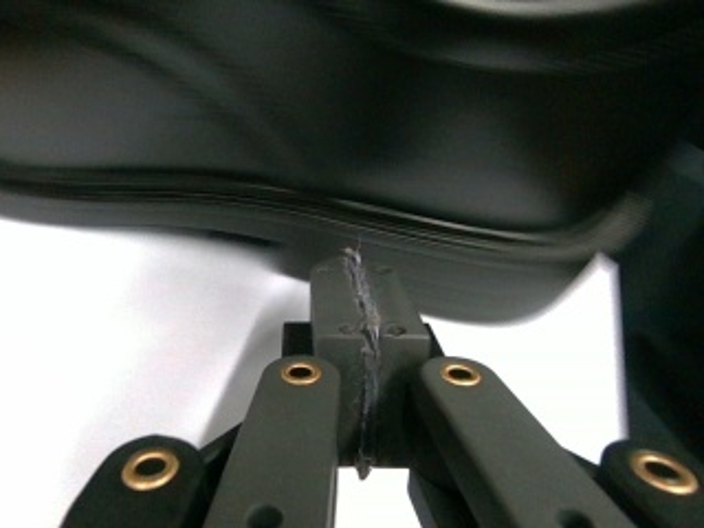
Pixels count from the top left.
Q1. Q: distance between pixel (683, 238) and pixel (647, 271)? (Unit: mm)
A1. around 30 millimeters

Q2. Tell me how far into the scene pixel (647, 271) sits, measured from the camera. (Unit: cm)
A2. around 28 centimeters

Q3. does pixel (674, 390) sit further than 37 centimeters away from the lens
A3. no

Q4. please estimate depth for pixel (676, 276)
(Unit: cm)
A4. around 27 centimeters

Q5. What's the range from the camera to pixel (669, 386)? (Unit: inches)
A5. around 10 inches

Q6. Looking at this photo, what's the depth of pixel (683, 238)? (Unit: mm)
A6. around 284 millimeters

